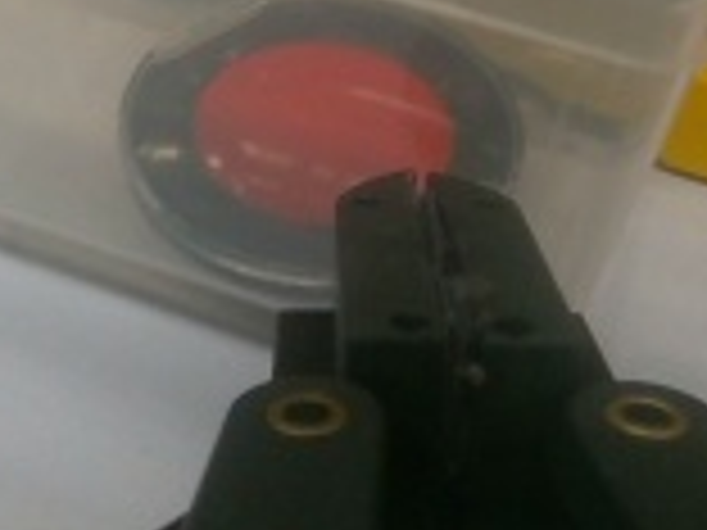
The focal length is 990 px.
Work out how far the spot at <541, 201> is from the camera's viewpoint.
It's 0.100 m away.

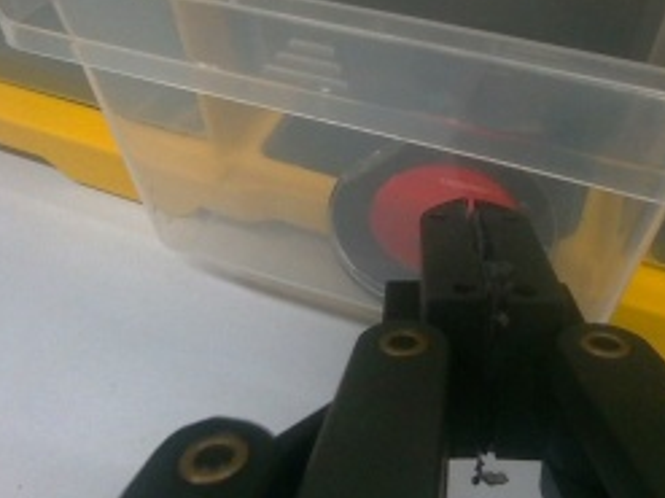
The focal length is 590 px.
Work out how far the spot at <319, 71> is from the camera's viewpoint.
It's 0.107 m away.

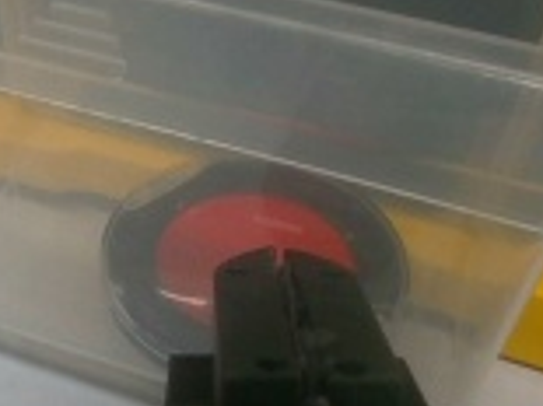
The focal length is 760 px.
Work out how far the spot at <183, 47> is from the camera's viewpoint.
It's 0.085 m away.

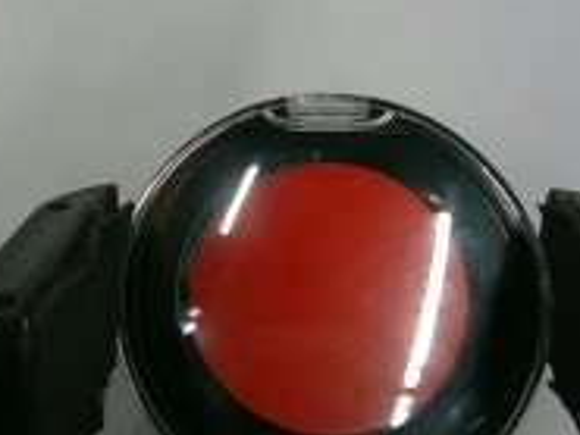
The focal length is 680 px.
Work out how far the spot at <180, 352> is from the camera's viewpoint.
It's 0.081 m away.

